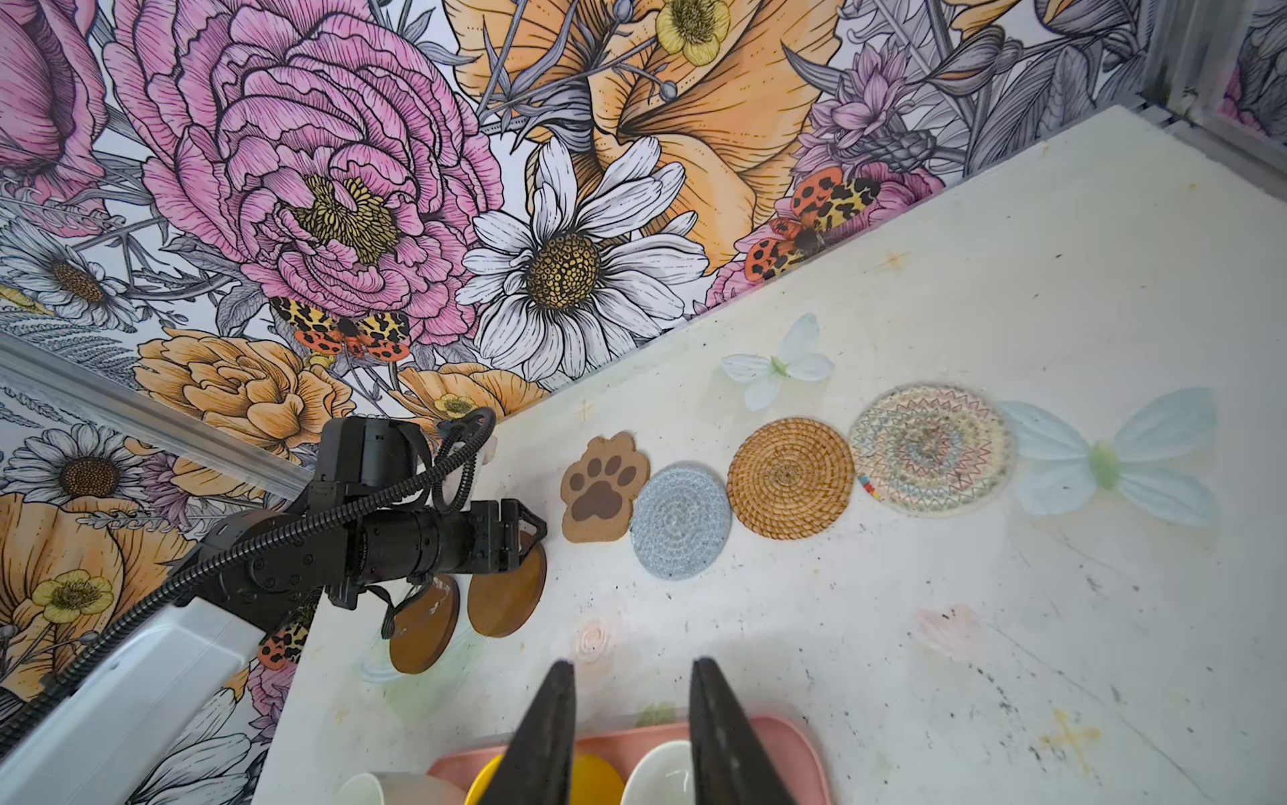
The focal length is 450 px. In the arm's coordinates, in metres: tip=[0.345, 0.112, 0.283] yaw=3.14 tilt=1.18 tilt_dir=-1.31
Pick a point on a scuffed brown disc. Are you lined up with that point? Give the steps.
Scuffed brown disc: at (793, 465)
Going straight down, the gripper lands at: (858, 745)
Offset right in the image ≈ 0.002 m
Offset up in the image ≈ 0.191 m
Image right, in the arm's axes = (cos(yaw), sin(yaw)) = (cos(3.14), sin(3.14)) = (-1.000, 0.002)
Image up, in the arm's axes = (-sin(yaw), cos(yaw)) = (-0.002, -1.000)
Move = offset right · image right + offset up · image up = 0.002 · (-1.000, 0.002) + 0.191 · (-0.002, -1.000) = (-0.002, -0.191) m
Goal = tip + move = (0.345, 0.112) + (-0.002, -0.191) = (0.343, -0.079) m
Distance to move = √((-0.002)² + (-0.191)²) = 0.191 m
Lined up (within 0.02 m)? 0.191 ≥ 0.02, so no
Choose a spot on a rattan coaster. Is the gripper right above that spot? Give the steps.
Rattan coaster: at (932, 440)
Going straight down, the gripper lands at: (858, 745)
Offset right in the image ≈ 0.105 m
Offset up in the image ≈ 0.178 m
Image right, in the arm's axes = (cos(yaw), sin(yaw)) = (cos(3.14), sin(3.14)) = (-1.000, 0.002)
Image up, in the arm's axes = (-sin(yaw), cos(yaw)) = (-0.002, -1.000)
Move = offset right · image right + offset up · image up = 0.105 · (-1.000, 0.002) + 0.178 · (-0.002, -1.000) = (-0.105, -0.178) m
Goal = tip + move = (0.345, 0.112) + (-0.105, -0.178) = (0.240, -0.066) m
Distance to move = √((-0.105)² + (-0.178)²) = 0.207 m
Lined up (within 0.02 m)? 0.207 ≥ 0.02, so no
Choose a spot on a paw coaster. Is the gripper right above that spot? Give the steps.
Paw coaster: at (605, 479)
Going straight down, the gripper lands at: (858, 745)
Offset right in the image ≈ -0.197 m
Offset up in the image ≈ 0.238 m
Image right, in the arm's axes = (cos(yaw), sin(yaw)) = (cos(3.14), sin(3.14)) = (-1.000, 0.002)
Image up, in the arm's axes = (-sin(yaw), cos(yaw)) = (-0.002, -1.000)
Move = offset right · image right + offset up · image up = -0.197 · (-1.000, 0.002) + 0.238 · (-0.002, -1.000) = (0.197, -0.238) m
Goal = tip + move = (0.345, 0.112) + (0.197, -0.238) = (0.542, -0.126) m
Distance to move = √(0.197² + (-0.238)²) = 0.309 m
Lined up (within 0.02 m)? 0.309 ≥ 0.02, so no
